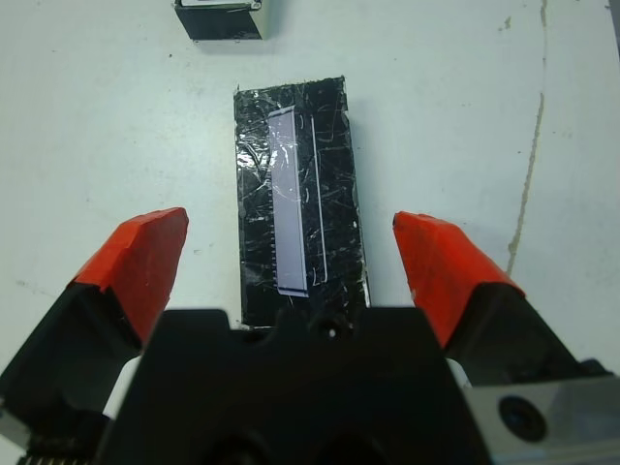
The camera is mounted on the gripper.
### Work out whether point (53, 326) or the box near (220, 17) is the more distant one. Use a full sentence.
Given point (53, 326) and the box near (220, 17), the farther one from the lens is the box near (220, 17).

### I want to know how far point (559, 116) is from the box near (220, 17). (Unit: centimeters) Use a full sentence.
The real-world distance between point (559, 116) and the box near (220, 17) is approximately 19.4 centimeters.

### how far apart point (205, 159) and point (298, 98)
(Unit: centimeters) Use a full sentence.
The Euclidean distance from point (205, 159) to point (298, 98) measures 6.3 centimeters.

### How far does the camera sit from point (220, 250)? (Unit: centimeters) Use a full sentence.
Relative to the camera, point (220, 250) sits at a depth of 15.7 centimeters.

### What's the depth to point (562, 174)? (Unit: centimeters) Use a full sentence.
The range from the camera to point (562, 174) is 14.6 centimeters.

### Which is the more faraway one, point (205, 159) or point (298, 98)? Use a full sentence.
Comparing how far point (205, 159) and point (298, 98) are from the camera, the farther is point (205, 159).

